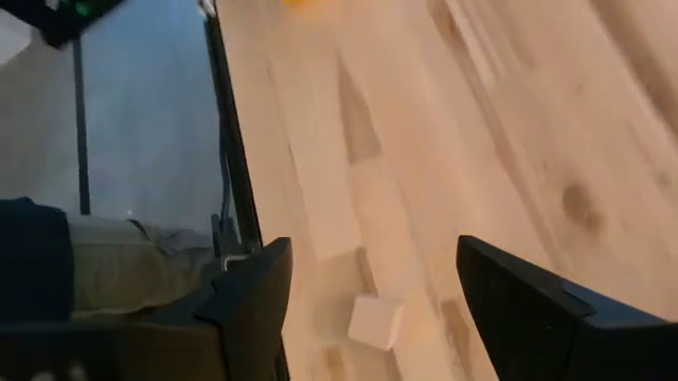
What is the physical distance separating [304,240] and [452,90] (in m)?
0.18

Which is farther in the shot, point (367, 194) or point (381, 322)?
point (367, 194)

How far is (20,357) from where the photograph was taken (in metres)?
0.04

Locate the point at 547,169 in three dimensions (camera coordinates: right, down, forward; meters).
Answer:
(0.145, -0.015, 0.246)

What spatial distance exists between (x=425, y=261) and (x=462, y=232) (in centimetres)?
3.6

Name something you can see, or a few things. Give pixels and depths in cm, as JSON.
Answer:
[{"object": "tan block", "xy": [375, 320], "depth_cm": 26.7}]

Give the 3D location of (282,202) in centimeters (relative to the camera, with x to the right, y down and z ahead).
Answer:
(-5.9, 1.1, 32.4)

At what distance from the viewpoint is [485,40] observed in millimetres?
280

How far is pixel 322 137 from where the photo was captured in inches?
12.63

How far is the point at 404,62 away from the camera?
30.4 cm

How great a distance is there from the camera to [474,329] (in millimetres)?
244

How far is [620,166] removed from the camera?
0.23 metres

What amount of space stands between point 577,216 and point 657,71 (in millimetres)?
112

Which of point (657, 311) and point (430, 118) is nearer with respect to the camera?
point (657, 311)

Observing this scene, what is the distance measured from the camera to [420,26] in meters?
0.30

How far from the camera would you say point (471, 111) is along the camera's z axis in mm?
274

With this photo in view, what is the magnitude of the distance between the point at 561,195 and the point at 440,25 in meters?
0.17

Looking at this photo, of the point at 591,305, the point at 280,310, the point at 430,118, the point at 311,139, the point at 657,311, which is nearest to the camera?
the point at 591,305
